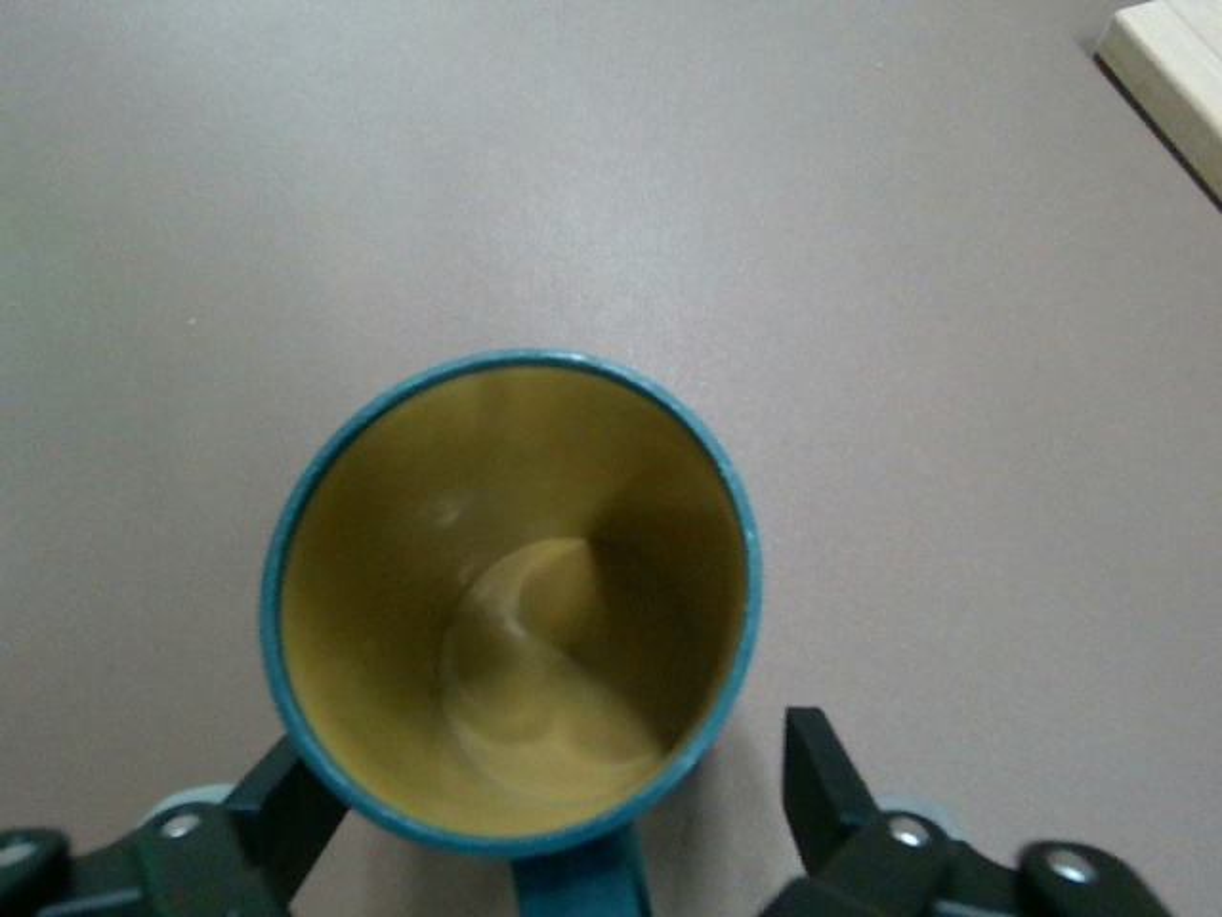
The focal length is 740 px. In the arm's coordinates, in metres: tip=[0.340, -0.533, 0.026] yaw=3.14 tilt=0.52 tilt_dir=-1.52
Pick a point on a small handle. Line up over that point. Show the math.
Small handle: at (592, 879)
Where the gripper would land: (582, 755)
Gap right in the image ≈ 0.009 m
Gap up in the image ≈ -0.023 m
Image right, in the arm's axes = (cos(yaw), sin(yaw)) = (cos(3.14), sin(3.14)) = (-1.000, 0.002)
Image up, in the arm's axes = (-sin(yaw), cos(yaw)) = (-0.002, -1.000)
Move = gap right × image right + gap up × image up = 0.009 × (-1.000, 0.002) + (-0.023) × (-0.002, -1.000) = (-0.009, 0.023) m
Goal = tip + move = (0.340, -0.533) + (-0.009, 0.023) = (0.331, -0.510) m
Length of the move = √((-0.009)² + 0.023²) = 0.025 m
Already lined up (within 0.02 m)? 0.025 ≥ 0.02, so no
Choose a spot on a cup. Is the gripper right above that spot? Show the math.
Cup: at (510, 600)
Where the gripper would land: (582, 755)
Gap right in the image ≈ -0.020 m
Gap up in the image ≈ 0.041 m
Image right, in the arm's axes = (cos(yaw), sin(yaw)) = (cos(3.14), sin(3.14)) = (-1.000, 0.002)
Image up, in the arm's axes = (-sin(yaw), cos(yaw)) = (-0.002, -1.000)
Move = gap right × image right + gap up × image up = -0.020 × (-1.000, 0.002) + 0.041 × (-0.002, -1.000) = (0.020, -0.041) m
Goal = tip + move = (0.340, -0.533) + (0.020, -0.041) = (0.360, -0.574) m
Length of the move = √(0.020² + (-0.041)²) = 0.046 m
Lined up (within 0.02 m)? 0.046 ≥ 0.02, so no
